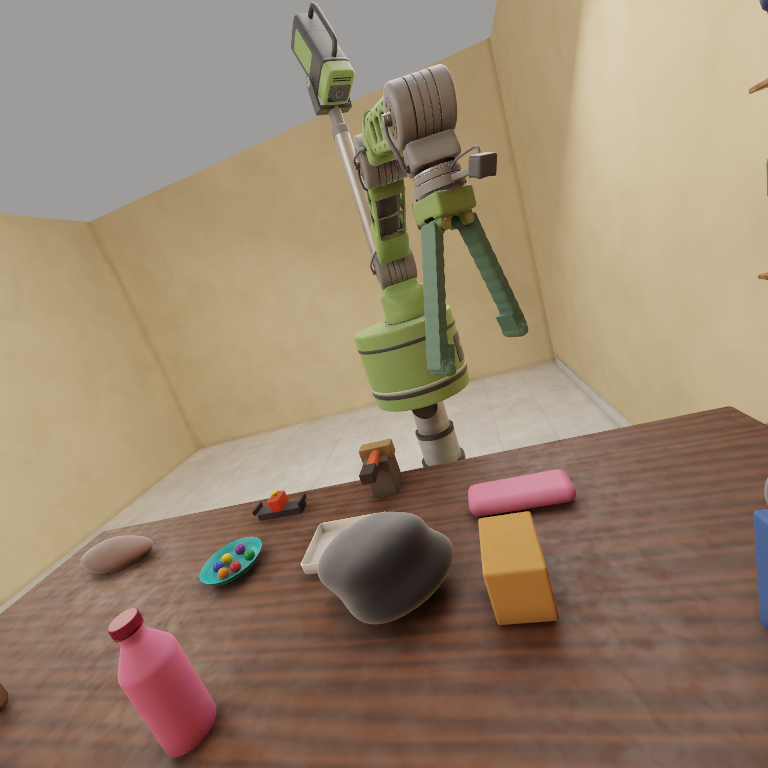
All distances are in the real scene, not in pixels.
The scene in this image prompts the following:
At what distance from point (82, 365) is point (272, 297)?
2034 mm

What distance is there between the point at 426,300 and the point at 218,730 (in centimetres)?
69.7

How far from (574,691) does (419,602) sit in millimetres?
228

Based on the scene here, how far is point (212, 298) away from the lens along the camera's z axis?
175.67 inches

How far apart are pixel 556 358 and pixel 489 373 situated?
69.6cm

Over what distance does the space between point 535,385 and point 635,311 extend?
1769mm

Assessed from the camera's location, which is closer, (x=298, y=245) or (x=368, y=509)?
(x=368, y=509)

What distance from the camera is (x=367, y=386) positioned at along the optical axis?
4512 millimetres

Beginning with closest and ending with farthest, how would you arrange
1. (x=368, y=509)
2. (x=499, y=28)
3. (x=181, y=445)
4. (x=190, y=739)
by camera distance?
1. (x=190, y=739)
2. (x=368, y=509)
3. (x=499, y=28)
4. (x=181, y=445)

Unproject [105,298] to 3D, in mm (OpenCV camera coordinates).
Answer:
(-3182, -977, 4355)

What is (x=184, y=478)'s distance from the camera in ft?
13.95

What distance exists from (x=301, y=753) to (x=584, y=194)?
2.58 metres

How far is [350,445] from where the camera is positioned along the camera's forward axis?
365.1 cm

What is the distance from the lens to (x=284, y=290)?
4297mm

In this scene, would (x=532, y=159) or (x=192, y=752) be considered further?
(x=532, y=159)

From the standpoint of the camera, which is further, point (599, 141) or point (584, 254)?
point (584, 254)

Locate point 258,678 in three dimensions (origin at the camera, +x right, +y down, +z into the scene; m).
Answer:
(-0.206, 0.483, 0.625)

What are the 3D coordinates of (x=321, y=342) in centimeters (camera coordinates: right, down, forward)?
(-72.6, -48.2, 442.6)

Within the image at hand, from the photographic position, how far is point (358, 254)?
13.278 feet

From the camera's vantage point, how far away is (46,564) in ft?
10.48

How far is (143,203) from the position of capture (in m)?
4.23

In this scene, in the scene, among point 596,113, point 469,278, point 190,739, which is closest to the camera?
point 190,739

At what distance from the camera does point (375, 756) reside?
1.548 ft
